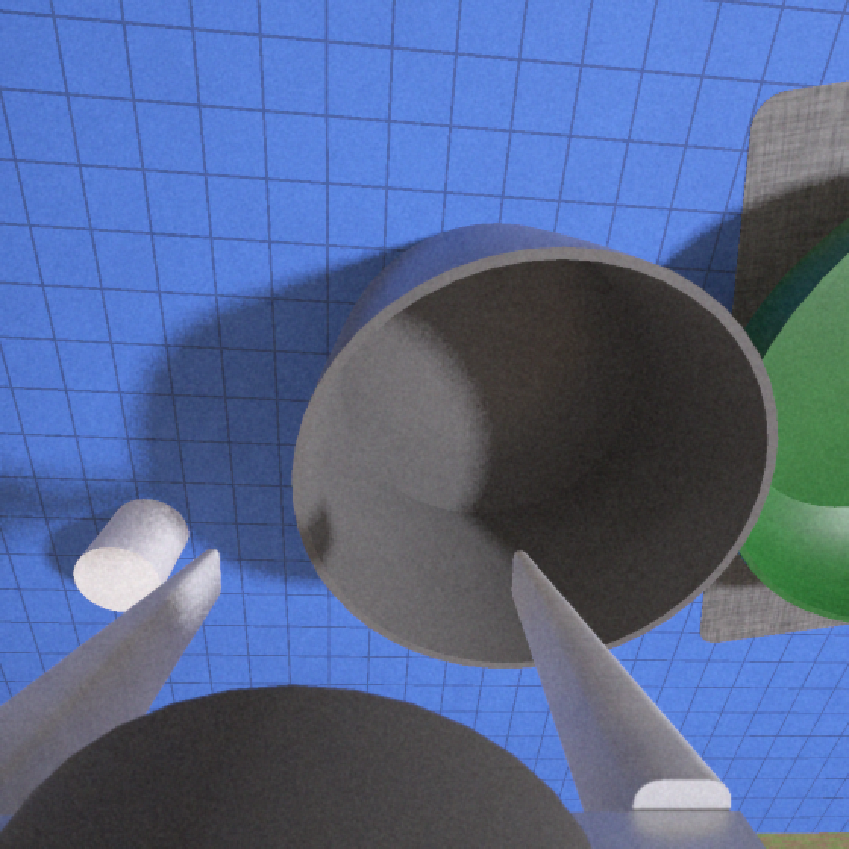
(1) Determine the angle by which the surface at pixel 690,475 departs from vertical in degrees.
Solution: 2
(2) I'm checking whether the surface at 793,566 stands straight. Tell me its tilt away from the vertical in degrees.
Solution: 28
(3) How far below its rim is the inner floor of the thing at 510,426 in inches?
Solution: 3.6
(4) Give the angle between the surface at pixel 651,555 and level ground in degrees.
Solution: 88
